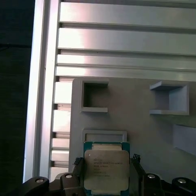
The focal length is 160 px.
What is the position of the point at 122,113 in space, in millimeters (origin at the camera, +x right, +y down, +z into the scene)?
(34, 21, 223)

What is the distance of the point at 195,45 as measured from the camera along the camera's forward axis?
0.237 meters

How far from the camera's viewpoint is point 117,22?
238mm

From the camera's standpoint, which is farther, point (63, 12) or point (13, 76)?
point (13, 76)

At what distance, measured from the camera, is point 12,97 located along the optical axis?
41.93 inches

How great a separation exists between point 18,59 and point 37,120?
101.1cm

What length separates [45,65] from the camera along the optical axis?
23.6 cm

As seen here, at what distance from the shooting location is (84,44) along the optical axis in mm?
236

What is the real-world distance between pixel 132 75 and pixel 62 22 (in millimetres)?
130

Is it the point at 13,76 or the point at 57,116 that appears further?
the point at 13,76

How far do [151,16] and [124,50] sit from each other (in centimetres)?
6.6

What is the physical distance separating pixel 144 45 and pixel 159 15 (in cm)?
5.2

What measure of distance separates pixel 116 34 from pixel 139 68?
0.061 meters

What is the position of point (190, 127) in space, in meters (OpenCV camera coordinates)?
(0.108, 0.034, 0.186)

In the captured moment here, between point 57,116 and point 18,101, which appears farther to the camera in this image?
point 18,101

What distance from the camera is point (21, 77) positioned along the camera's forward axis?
107.4cm

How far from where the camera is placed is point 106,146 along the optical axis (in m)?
0.160

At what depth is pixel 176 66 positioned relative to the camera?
9.28 inches

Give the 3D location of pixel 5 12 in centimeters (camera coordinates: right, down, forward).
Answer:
(-64.1, -59.3, 111.2)

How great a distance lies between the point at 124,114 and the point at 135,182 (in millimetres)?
107

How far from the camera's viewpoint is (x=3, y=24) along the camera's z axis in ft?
3.627
